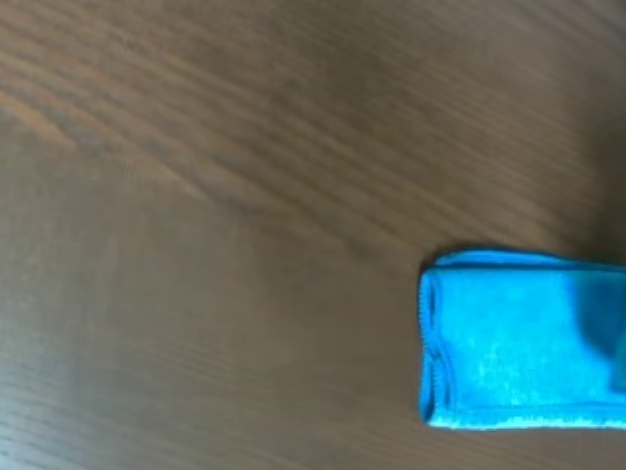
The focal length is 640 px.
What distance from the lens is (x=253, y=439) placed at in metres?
0.349

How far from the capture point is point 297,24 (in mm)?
387

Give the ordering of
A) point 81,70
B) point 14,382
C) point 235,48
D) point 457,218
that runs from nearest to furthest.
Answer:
point 14,382
point 81,70
point 235,48
point 457,218

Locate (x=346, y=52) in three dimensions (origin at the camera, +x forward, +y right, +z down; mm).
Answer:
(396, 19, -108)

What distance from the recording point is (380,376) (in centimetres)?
37.8

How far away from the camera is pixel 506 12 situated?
43.7 centimetres

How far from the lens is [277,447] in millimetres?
353

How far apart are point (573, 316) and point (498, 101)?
145mm

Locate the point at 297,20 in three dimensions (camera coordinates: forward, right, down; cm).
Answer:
(38.7, -1.1, -12.5)

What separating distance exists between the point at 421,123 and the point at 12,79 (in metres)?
0.237

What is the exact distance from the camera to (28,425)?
311mm

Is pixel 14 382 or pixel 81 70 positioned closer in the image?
pixel 14 382

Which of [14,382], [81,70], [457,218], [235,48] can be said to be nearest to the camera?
[14,382]

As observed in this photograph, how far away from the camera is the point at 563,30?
45.1 centimetres

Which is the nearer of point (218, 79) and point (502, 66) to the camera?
point (218, 79)

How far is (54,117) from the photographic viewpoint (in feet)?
1.095

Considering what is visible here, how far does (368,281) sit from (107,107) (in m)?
0.177

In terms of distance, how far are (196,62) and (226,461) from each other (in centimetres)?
22.3

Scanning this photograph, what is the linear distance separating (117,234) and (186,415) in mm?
105

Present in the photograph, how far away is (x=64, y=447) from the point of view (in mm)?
315

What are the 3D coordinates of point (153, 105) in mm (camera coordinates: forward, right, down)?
(352, -89, -71)

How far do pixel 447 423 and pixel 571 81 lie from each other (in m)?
0.240

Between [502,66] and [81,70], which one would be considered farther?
[502,66]
